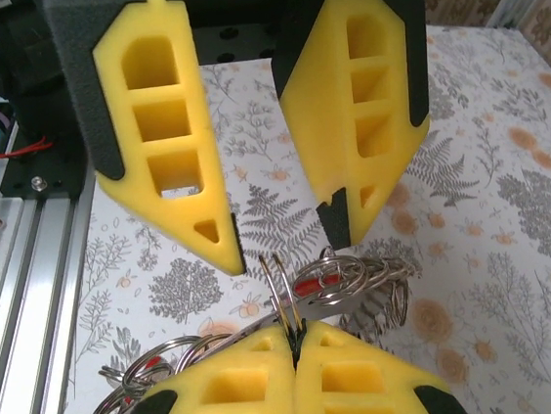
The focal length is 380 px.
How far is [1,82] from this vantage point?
1.061ft

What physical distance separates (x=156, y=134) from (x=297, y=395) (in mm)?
65

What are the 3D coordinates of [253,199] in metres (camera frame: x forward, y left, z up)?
(0.406, 0.023, 0.008)

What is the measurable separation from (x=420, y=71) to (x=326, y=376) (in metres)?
0.075

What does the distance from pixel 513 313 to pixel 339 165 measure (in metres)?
0.364

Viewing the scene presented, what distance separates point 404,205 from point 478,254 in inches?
3.63

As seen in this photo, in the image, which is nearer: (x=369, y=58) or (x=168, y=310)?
(x=369, y=58)

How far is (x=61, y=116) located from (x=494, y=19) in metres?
0.810

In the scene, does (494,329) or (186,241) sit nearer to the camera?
(186,241)

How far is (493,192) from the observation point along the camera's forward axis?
0.452 metres

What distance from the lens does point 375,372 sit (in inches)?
2.72

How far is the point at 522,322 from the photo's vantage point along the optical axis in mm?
361

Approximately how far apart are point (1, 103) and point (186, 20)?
18.90 inches

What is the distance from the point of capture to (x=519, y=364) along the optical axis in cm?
33.8

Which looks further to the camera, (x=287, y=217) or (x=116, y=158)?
(x=287, y=217)

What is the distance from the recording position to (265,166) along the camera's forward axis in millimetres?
433

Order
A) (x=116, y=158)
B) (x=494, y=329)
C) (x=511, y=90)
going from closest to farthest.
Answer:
(x=116, y=158) → (x=494, y=329) → (x=511, y=90)

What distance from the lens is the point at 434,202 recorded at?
432 millimetres

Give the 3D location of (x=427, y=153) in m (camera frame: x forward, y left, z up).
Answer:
(0.476, -0.193, 0.068)

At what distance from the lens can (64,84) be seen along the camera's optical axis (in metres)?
0.376

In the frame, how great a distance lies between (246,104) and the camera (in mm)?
487

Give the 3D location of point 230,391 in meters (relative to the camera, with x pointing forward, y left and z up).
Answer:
(0.074, 0.009, -0.035)

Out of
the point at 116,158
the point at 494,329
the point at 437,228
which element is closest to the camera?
the point at 116,158
